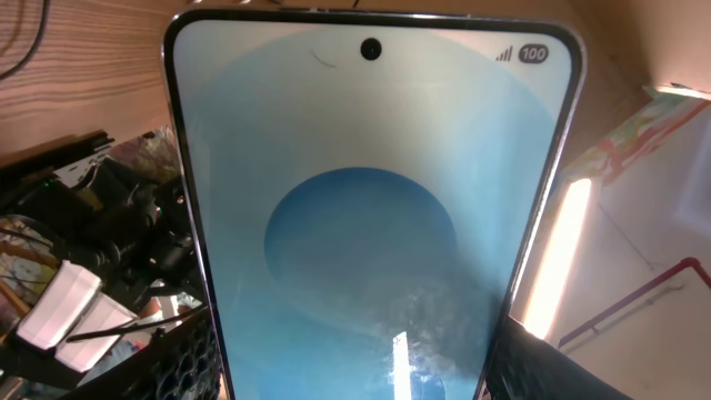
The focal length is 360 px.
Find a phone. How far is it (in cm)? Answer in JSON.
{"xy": [371, 123], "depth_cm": 6.6}
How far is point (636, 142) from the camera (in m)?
2.492
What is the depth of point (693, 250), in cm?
202.7
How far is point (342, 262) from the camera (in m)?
0.078
